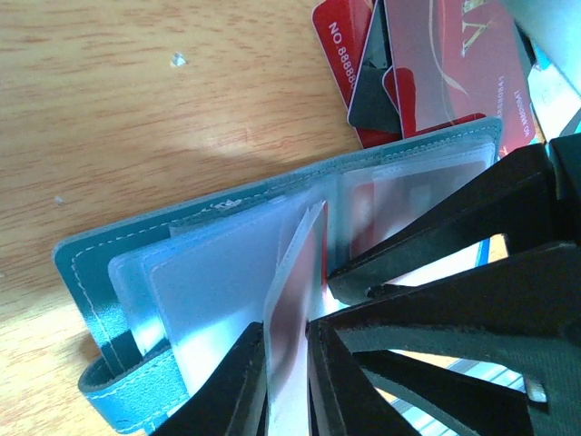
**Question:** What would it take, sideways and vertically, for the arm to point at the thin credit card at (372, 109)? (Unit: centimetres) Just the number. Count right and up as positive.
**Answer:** 2.6, 5.3

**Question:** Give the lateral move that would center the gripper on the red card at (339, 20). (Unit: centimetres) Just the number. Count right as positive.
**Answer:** 1.3

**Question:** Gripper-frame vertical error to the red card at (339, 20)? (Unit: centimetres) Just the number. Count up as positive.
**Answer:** 7.8

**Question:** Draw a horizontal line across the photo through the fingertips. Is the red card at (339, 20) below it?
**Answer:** no

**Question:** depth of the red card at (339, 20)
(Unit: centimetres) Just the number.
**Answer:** 9.9

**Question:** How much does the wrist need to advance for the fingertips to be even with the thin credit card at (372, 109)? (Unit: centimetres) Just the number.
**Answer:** 4.8

